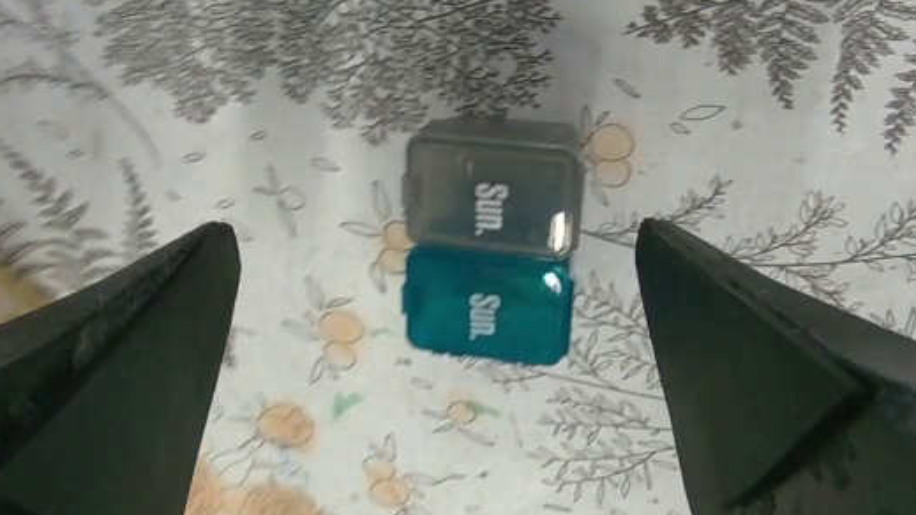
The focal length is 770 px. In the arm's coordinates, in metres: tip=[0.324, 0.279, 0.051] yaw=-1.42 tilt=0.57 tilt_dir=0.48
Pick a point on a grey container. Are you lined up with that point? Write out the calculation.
Grey container: pixel (491, 182)
Going straight down, the gripper lands at: (459, 190)
Offset right in the picture ≈ 0.008 m
Offset up in the picture ≈ 0.003 m
Picture right, in the arm's axes = (cos(yaw), sin(yaw)) = (cos(-1.42), sin(-1.42)) = (0.150, -0.989)
Picture up, in the arm's axes = (-sin(yaw), cos(yaw)) = (0.989, 0.150)
Move = offset right × picture right + offset up × picture up = 0.008 × (0.150, -0.989) + 0.003 × (0.989, 0.150) = (0.004, -0.007) m
Target = tip + move = (0.324, 0.279) + (0.004, -0.007) = (0.328, 0.272) m
Distance to move = √(0.004² + (-0.007)²) = 0.008 m
Lined up (within 0.02 m)? 0.008 < 0.02, so yes
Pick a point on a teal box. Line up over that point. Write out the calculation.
Teal box: pixel (486, 300)
Going straight down, the gripper lands at: (459, 190)
Offset right in the picture ≈ 0.007 m
Offset up in the picture ≈ -0.024 m
Picture right, in the arm's axes = (cos(yaw), sin(yaw)) = (cos(-1.42), sin(-1.42)) = (0.150, -0.989)
Picture up, in the arm's axes = (-sin(yaw), cos(yaw)) = (0.989, 0.150)
Move = offset right × picture right + offset up × picture up = 0.007 × (0.150, -0.989) + (-0.024) × (0.989, 0.150) = (-0.023, -0.011) m
Target = tip + move = (0.324, 0.279) + (-0.023, -0.011) = (0.301, 0.268) m
Distance to move = √((-0.023)² + (-0.011)²) = 0.025 m
Already lined up (within 0.02 m)? 0.025 ≥ 0.02, so no
